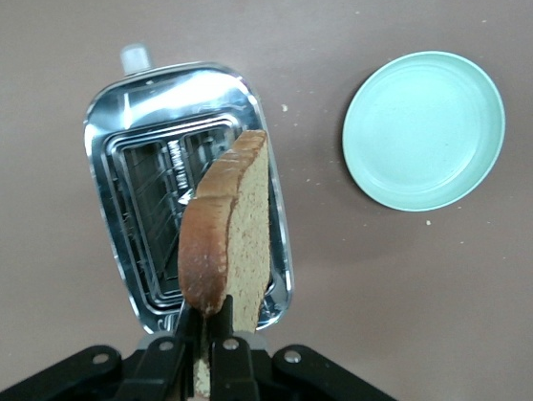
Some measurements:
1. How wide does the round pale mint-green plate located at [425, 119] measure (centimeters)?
19.8
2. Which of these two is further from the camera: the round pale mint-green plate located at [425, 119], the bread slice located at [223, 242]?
round pale mint-green plate
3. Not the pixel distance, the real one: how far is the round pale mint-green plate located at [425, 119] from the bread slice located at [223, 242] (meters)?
0.423
